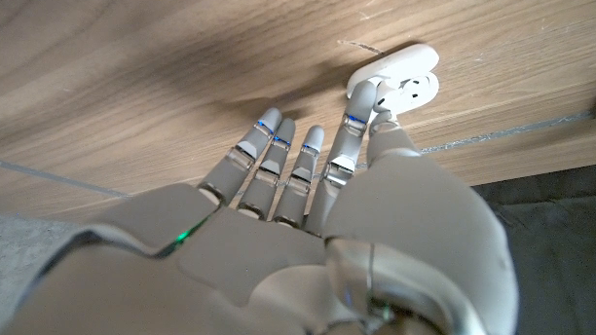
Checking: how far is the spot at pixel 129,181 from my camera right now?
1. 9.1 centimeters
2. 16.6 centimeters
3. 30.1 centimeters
3
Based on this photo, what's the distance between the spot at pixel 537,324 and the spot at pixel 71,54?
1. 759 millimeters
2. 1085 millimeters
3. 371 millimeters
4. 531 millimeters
1
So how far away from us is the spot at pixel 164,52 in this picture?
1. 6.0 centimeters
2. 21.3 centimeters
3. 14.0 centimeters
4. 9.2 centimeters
3
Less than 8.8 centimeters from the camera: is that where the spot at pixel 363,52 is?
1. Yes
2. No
2
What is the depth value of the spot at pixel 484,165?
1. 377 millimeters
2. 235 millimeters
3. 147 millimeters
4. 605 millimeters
1
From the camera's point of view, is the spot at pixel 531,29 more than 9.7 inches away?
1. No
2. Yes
1
